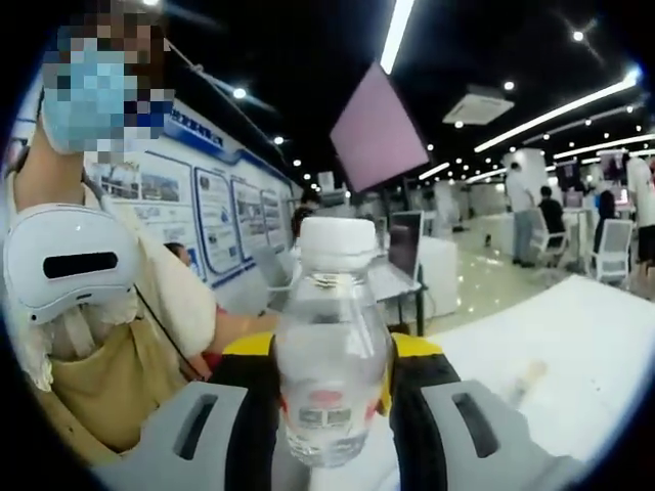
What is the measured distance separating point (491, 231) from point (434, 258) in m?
3.249

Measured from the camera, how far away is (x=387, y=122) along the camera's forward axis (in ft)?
1.854

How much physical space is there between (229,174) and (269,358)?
2.782 metres

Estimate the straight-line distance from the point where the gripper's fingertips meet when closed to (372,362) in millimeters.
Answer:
49

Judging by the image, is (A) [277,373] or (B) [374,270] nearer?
(A) [277,373]

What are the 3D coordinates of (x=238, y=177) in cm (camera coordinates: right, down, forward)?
(-124.7, -86.0, 263.9)

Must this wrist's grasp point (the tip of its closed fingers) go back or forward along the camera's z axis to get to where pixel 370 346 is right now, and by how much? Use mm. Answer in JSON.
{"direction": "back", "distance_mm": 46}

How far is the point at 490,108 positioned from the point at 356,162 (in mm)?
2852

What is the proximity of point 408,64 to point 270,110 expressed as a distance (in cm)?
193.9

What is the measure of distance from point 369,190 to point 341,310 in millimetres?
838

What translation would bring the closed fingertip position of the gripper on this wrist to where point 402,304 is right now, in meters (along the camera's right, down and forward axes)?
(0.649, 0.532, 1.767)

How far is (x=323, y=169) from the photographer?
501.9 cm

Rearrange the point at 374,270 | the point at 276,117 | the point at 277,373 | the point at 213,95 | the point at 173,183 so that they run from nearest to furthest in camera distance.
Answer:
the point at 277,373
the point at 374,270
the point at 173,183
the point at 213,95
the point at 276,117

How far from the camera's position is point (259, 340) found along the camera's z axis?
92 millimetres

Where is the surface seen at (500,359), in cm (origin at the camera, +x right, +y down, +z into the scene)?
(41.8, 29.2, 35.3)

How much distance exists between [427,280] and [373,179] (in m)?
1.436

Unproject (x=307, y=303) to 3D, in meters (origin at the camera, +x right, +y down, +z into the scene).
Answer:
(-0.011, 0.027, 0.091)

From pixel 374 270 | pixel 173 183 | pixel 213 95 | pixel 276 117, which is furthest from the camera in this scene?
pixel 276 117

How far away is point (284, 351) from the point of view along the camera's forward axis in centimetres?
8.3

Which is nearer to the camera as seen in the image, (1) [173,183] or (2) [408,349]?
(2) [408,349]

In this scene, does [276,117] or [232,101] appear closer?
[232,101]

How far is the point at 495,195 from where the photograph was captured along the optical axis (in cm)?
406.9

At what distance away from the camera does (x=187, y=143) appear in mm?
1574

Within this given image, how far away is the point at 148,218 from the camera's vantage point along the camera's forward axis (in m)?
1.101

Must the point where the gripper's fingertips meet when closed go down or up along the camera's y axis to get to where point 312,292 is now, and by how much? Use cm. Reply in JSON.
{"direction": "up", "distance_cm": 3.3}

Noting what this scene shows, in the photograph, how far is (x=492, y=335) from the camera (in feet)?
1.514

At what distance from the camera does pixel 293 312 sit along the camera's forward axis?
9.4cm
